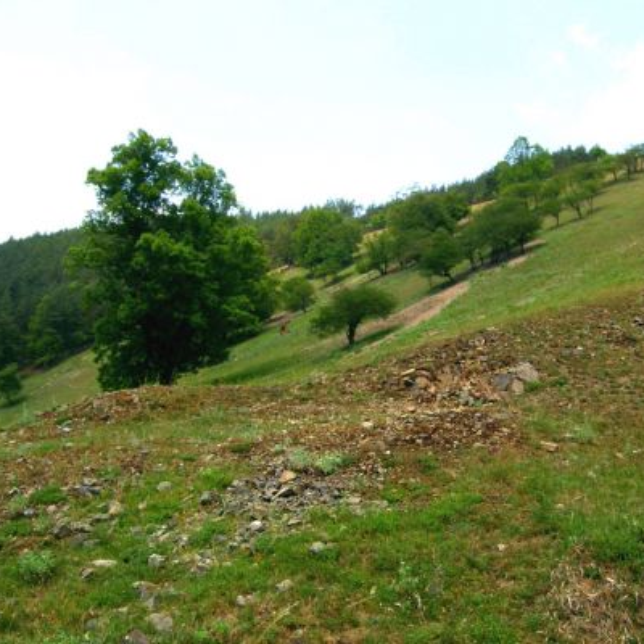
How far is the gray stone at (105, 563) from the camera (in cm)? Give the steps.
Endpoints: (91, 563), (117, 563)
True size ≈ 35.5 cm
Apparent size = 117 - 91 = 26 px
Focal length ≈ 590 px
Distance from the camera = focal length * true size / apparent size = 590 * 35.5 / 26 = 805.6 cm
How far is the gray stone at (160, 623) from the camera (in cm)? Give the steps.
Endpoints: (148, 621), (173, 621)
True size ≈ 28.9 cm
Apparent size = 173 - 148 = 25 px
Distance from the camera = focal length * true size / apparent size = 590 * 28.9 / 25 = 682.0 cm
